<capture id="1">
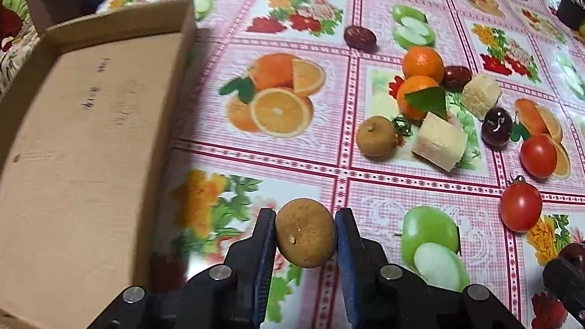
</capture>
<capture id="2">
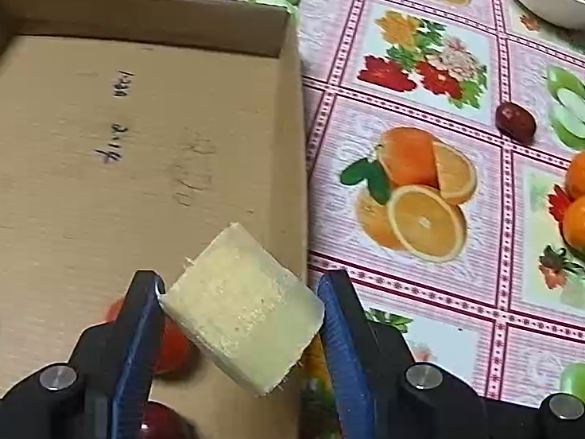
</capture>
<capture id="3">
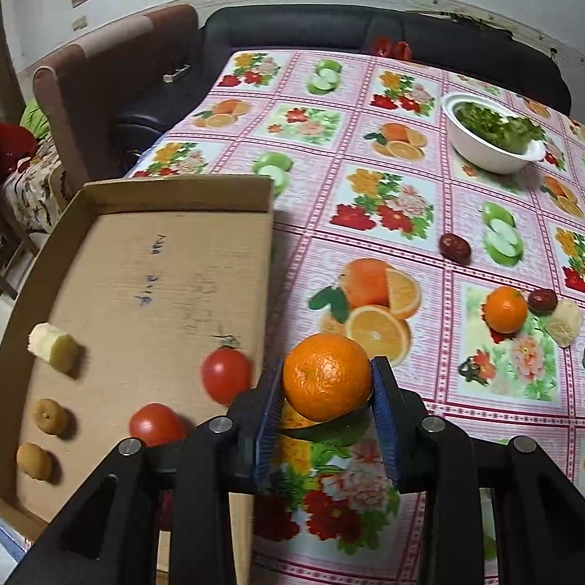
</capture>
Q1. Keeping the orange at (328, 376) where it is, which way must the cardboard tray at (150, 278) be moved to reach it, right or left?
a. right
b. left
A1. a.

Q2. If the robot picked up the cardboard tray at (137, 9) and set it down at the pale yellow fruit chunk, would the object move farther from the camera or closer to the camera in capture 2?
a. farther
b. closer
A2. b.

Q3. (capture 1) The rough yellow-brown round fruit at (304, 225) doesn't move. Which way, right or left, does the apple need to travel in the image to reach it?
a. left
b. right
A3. a.

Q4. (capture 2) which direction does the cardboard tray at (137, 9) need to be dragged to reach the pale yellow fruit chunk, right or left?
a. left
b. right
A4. b.

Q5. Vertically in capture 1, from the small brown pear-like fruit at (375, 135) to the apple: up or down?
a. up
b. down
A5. b.

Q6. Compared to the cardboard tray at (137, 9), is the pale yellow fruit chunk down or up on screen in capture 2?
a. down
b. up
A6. a.

